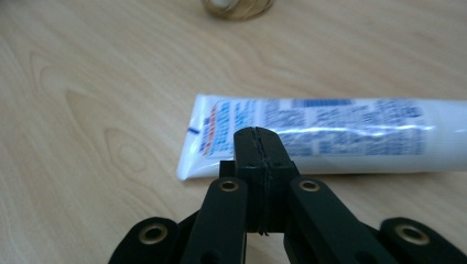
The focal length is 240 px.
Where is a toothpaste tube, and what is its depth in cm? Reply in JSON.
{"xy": [383, 134], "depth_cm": 11.5}
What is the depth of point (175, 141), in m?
0.159
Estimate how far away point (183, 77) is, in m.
0.188
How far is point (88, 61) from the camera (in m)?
0.206
